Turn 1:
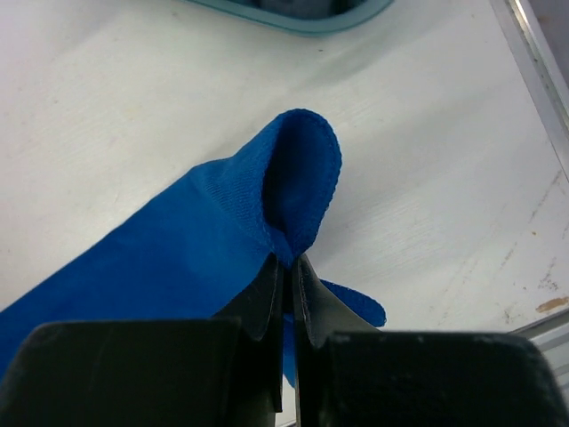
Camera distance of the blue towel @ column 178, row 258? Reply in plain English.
The blue towel @ column 178, row 258 appears at a camera distance of 0.367 metres.
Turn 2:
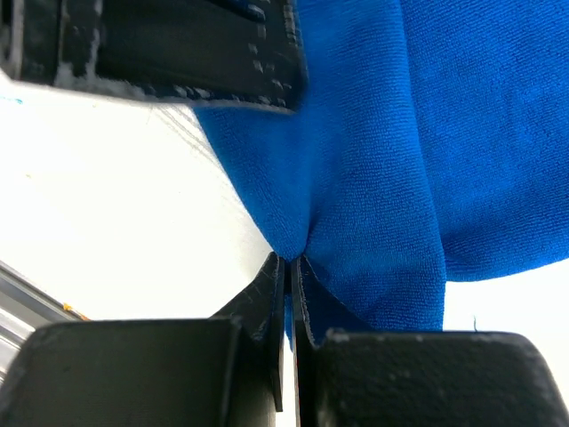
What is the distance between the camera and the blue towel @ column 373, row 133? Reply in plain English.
The blue towel @ column 373, row 133 lies at roughly 0.132 metres from the camera.
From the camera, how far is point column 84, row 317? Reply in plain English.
The distance from the camera to point column 84, row 317 is 0.198 metres.
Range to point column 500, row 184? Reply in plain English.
Point column 500, row 184 sits 0.142 metres from the camera.
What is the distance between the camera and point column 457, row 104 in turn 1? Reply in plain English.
The camera's distance to point column 457, row 104 in turn 1 comes out to 0.327 metres.
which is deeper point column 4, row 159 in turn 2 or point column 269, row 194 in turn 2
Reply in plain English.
In terms of distance to the camera, between point column 4, row 159 in turn 2 and point column 269, row 194 in turn 2 the larger belongs to point column 4, row 159 in turn 2.
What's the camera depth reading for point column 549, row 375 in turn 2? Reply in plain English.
The camera sees point column 549, row 375 in turn 2 at a depth of 0.032 metres.
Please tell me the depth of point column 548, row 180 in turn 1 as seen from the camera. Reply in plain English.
Along the camera's viewing axis, point column 548, row 180 in turn 1 is 0.329 metres out.
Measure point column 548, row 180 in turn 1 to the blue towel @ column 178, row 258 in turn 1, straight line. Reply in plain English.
Point column 548, row 180 in turn 1 and the blue towel @ column 178, row 258 in turn 1 sit about 0.374 metres from each other.
